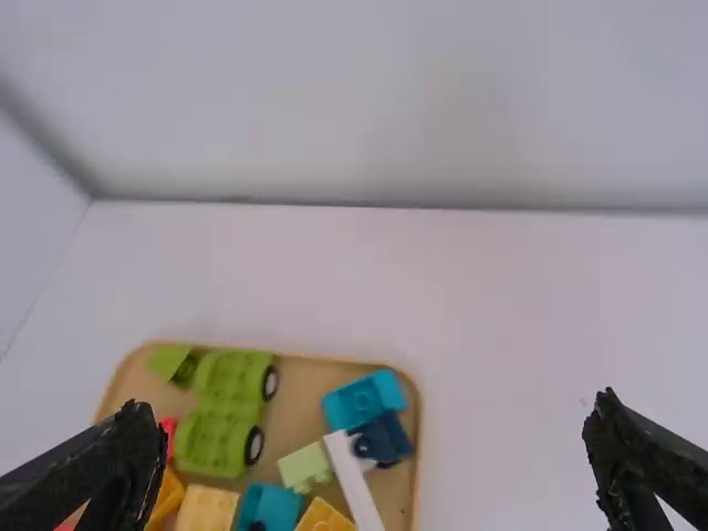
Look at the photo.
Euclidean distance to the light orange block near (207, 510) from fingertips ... 10.5 inches
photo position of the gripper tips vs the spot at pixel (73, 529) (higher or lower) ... higher
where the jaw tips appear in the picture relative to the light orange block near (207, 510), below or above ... above
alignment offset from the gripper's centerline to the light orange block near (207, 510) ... left 4.3 inches / down 8.3 inches
